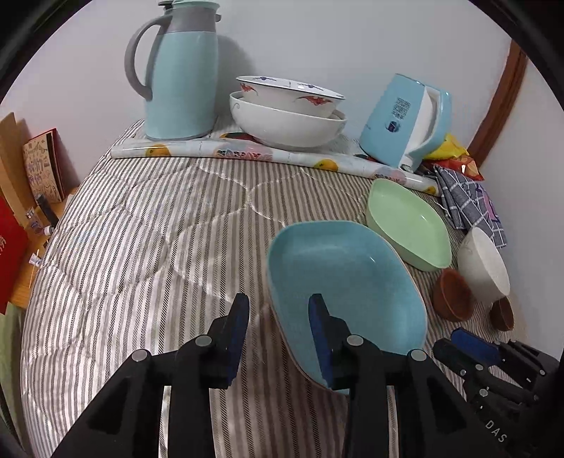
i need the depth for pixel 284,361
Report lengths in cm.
14.9 cm

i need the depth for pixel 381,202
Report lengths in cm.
30.4 cm

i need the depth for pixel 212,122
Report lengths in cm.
32.7 cm

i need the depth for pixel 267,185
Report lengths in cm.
26.6 cm

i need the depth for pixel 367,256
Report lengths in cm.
20.8 cm

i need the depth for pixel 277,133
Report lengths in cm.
27.0 cm

